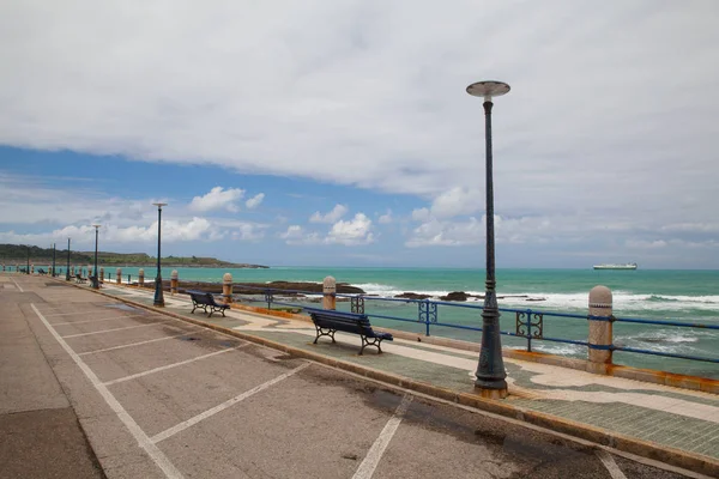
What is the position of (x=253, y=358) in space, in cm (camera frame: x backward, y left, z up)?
(-1126, 243, -274)

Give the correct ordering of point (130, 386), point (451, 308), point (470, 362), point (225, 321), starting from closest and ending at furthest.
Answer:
point (130, 386) < point (470, 362) < point (225, 321) < point (451, 308)

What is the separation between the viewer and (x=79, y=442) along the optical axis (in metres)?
5.72

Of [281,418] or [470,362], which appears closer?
[281,418]

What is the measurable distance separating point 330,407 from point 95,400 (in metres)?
3.62

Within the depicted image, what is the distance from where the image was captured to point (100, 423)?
644cm

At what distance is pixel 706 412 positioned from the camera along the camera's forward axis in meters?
6.86

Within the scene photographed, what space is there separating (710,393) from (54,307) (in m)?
26.1

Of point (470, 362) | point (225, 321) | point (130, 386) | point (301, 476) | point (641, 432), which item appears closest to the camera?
point (301, 476)

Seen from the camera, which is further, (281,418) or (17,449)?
(281,418)

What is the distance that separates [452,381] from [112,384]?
5.95 metres

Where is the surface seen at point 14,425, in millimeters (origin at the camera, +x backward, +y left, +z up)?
(-6340, 4452, -2408)

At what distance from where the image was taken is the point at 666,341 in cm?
2862

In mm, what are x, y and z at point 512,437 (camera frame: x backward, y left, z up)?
(-6168, -1921, -2494)

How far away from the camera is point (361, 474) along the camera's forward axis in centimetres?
498

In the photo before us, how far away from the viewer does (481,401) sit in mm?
7434

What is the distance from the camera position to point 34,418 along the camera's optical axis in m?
6.64

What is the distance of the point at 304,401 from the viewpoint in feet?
25.1

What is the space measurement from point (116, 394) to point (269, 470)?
13.5ft

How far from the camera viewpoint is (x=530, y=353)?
10781mm

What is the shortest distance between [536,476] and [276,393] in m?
4.47

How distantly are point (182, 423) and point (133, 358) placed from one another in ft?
17.6

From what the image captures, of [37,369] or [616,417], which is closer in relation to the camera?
[616,417]
